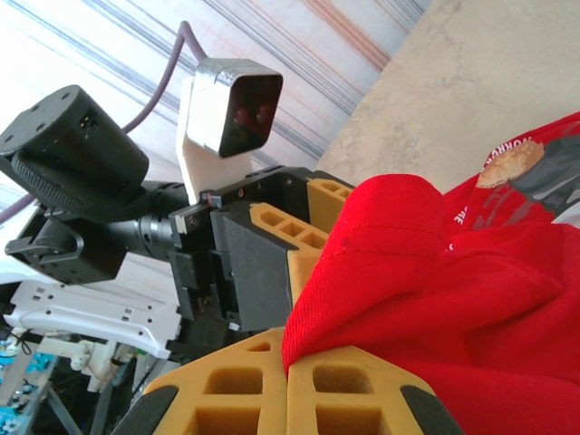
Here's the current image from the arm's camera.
Of the pair the surface at [519, 30] and the surface at [449, 397], the one farther out is the surface at [519, 30].
The range from the camera to the surface at [414, 74] is 570 mm.
The distance from the surface at [246, 53] to the surface at [414, 74] is 301 mm.
